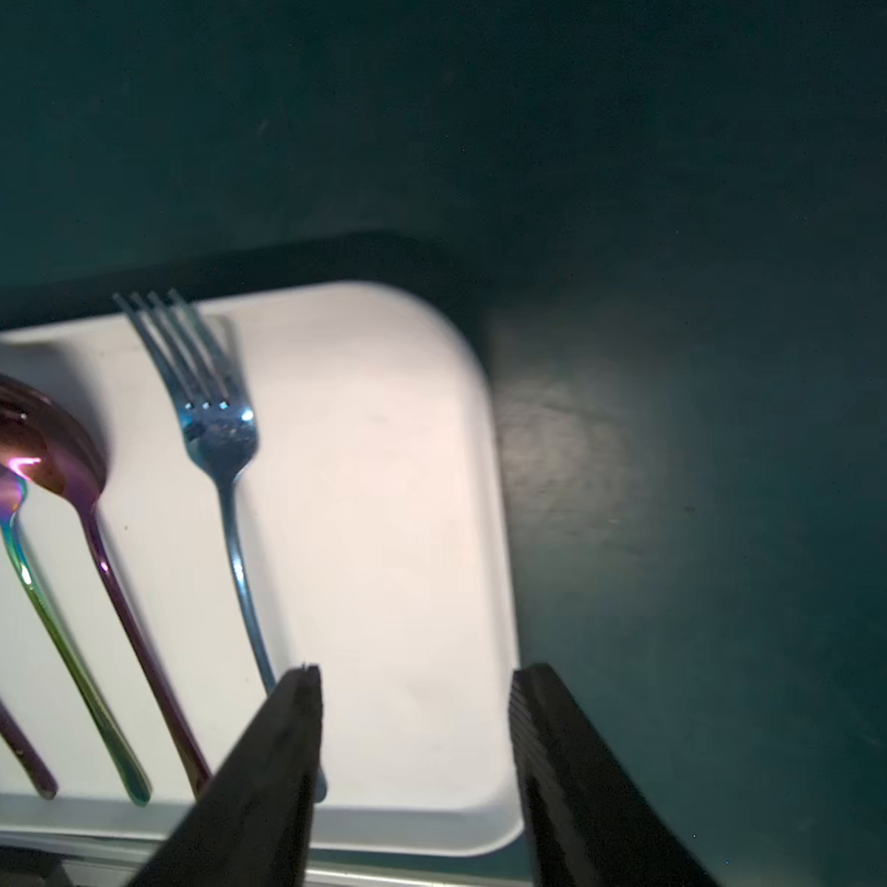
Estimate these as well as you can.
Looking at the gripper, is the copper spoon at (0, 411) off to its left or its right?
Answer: left
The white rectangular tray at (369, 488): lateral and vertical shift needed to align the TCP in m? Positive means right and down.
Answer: (-0.016, -0.005)
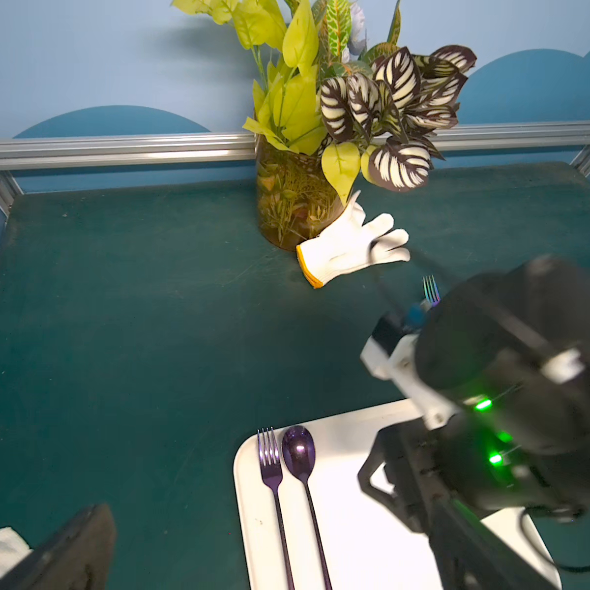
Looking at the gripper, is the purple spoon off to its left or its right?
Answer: right
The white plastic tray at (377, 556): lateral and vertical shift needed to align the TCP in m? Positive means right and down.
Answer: (0.108, 0.267)
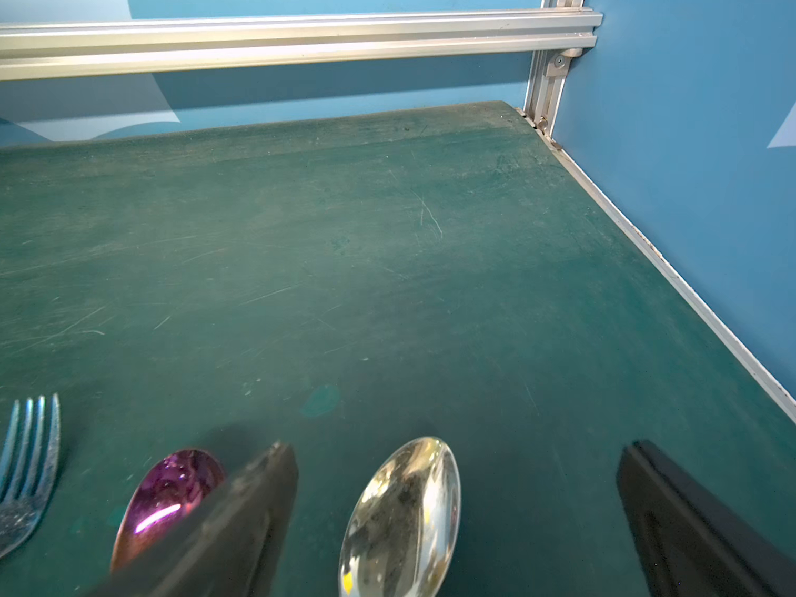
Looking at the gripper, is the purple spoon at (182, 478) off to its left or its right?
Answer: left
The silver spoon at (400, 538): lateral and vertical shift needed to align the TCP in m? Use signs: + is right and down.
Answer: (-0.025, 0.061)
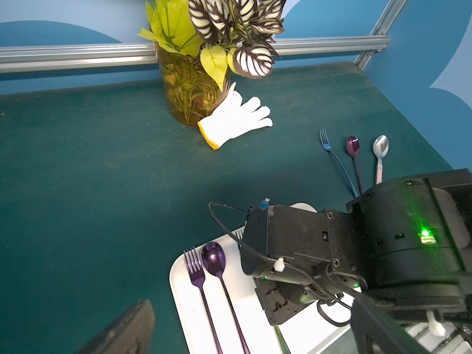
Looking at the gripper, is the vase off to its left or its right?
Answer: left
